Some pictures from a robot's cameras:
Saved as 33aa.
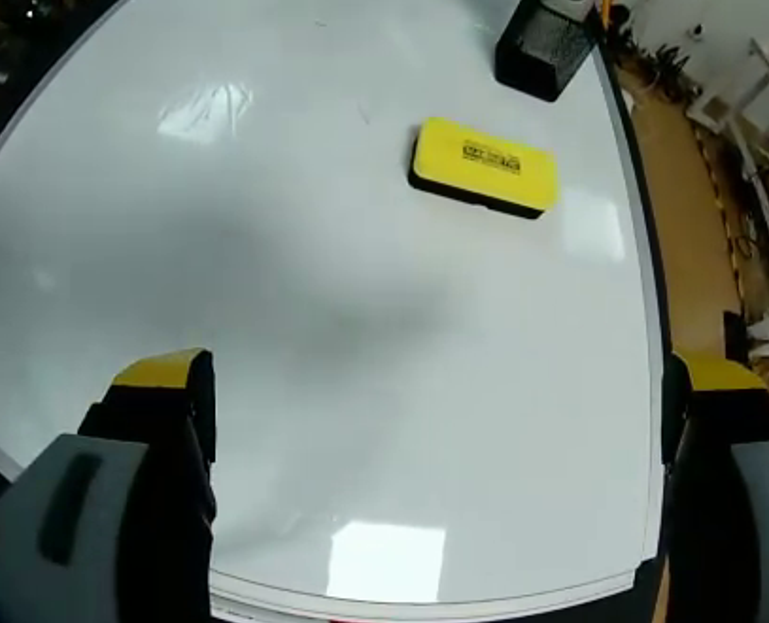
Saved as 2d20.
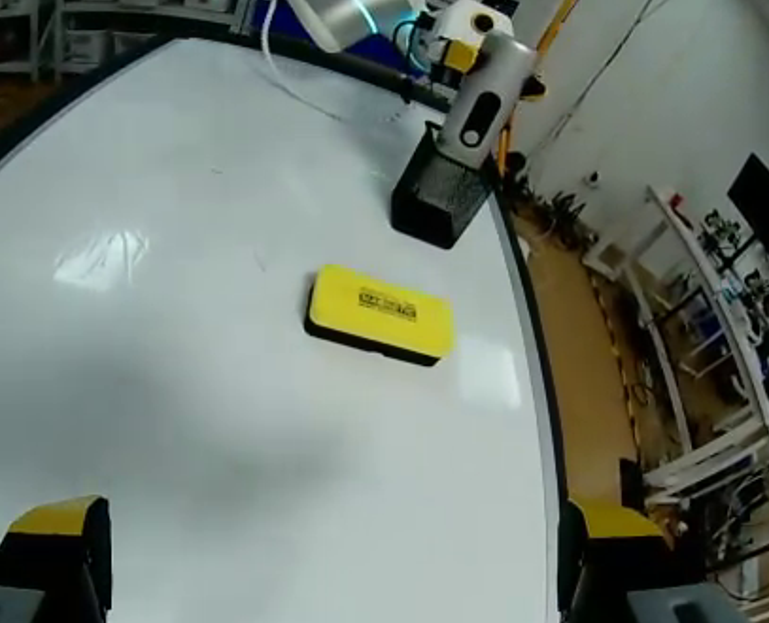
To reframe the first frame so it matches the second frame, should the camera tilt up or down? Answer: up
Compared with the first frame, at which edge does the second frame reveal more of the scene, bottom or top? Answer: top
